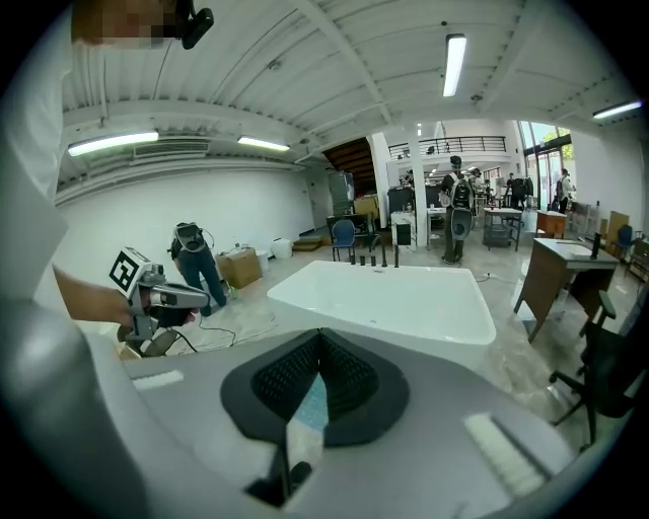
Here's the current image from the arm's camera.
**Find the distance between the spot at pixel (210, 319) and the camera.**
About 191.5 cm.

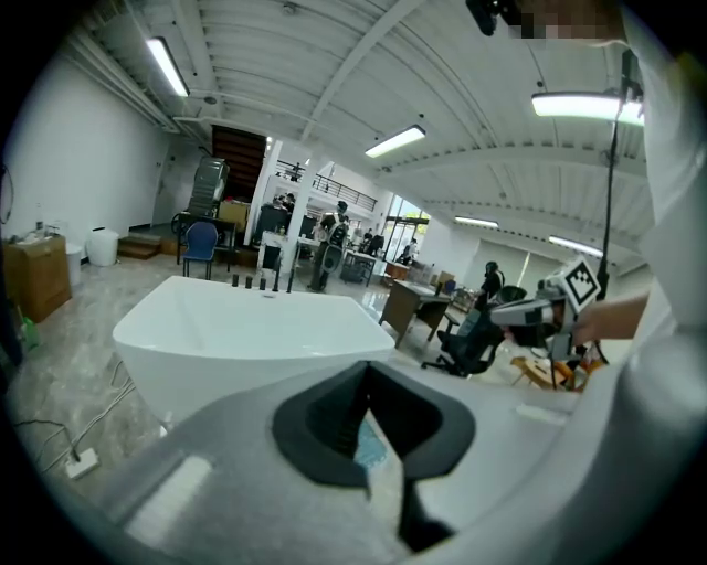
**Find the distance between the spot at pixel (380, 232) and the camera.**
About 531.8 cm.

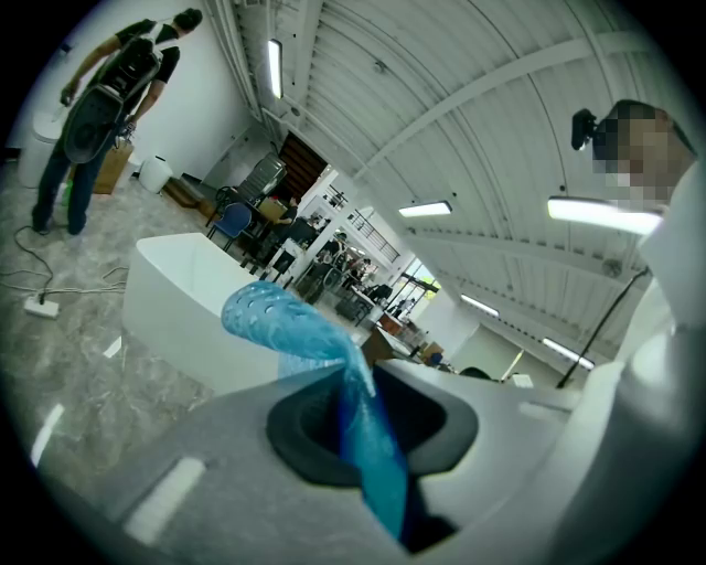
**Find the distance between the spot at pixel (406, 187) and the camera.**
About 278.0 cm.

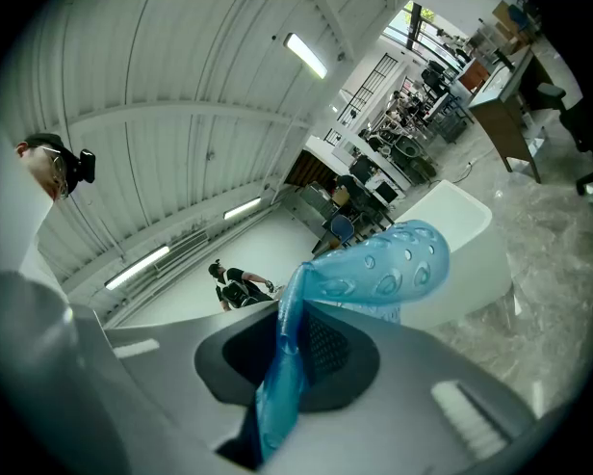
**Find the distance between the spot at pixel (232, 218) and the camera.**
About 395.9 cm.

